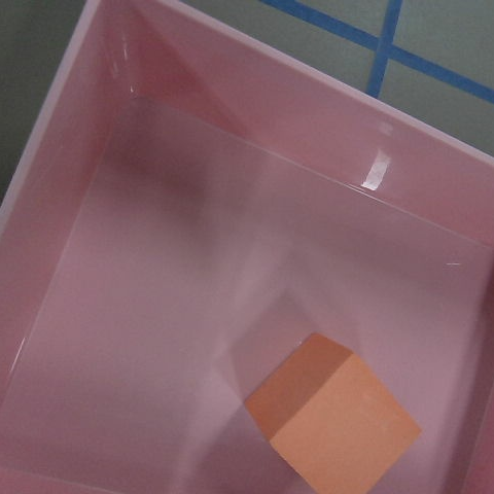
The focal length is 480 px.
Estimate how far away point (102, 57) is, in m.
0.206
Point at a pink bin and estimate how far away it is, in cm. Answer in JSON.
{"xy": [214, 205], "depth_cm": 29.1}
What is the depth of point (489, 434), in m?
0.335
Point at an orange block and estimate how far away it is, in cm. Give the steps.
Position in the image: (324, 412)
Endpoints: (280, 367), (384, 471)
Span in pixels = sqrt((384 - 280)^2 + (471 - 367)^2) = 147 px
True span: about 8.2 cm
Depth = focal length * true span / span in pixels = 480 * 8.2 / 147 = 26.8 cm
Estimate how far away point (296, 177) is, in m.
0.305
